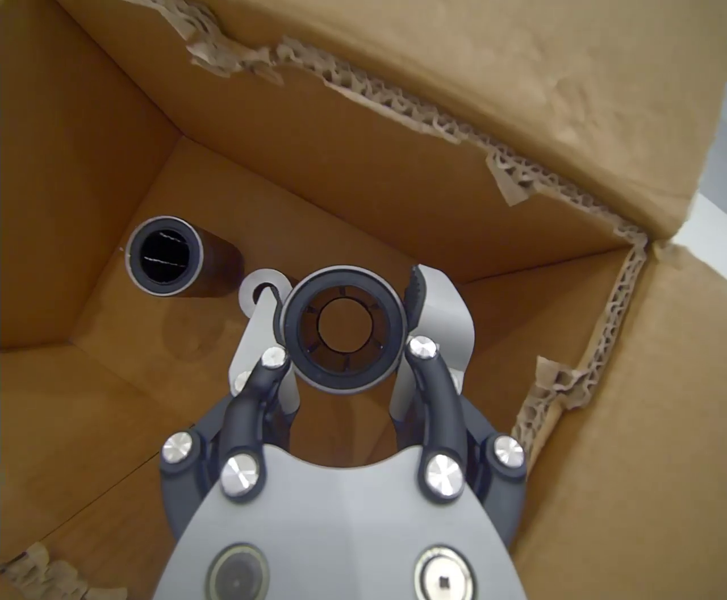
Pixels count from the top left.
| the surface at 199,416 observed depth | 23 cm |
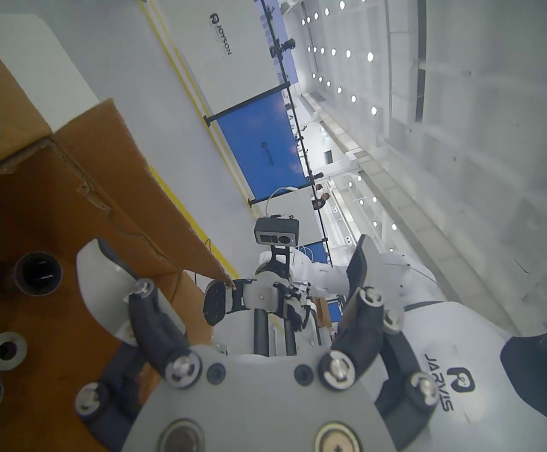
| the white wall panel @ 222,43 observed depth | 209 cm |
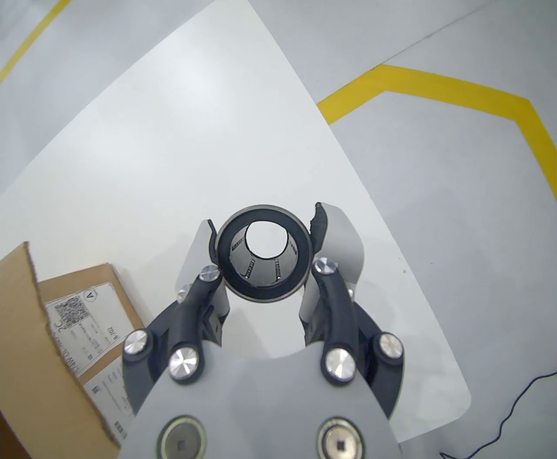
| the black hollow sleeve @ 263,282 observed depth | 11 cm |
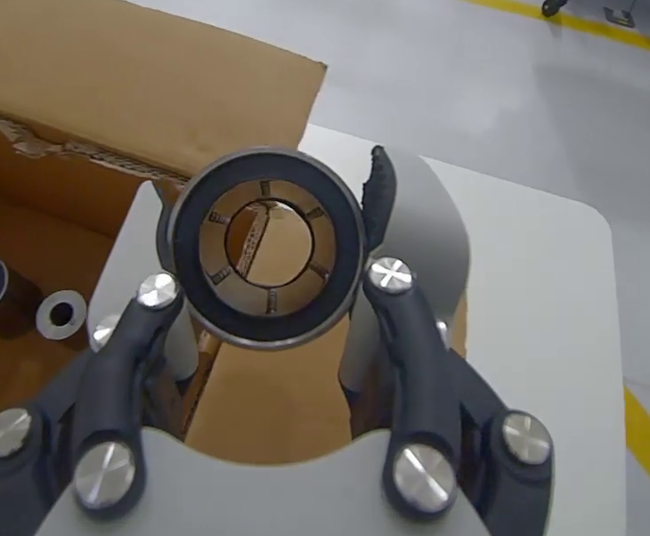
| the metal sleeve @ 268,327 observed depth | 11 cm |
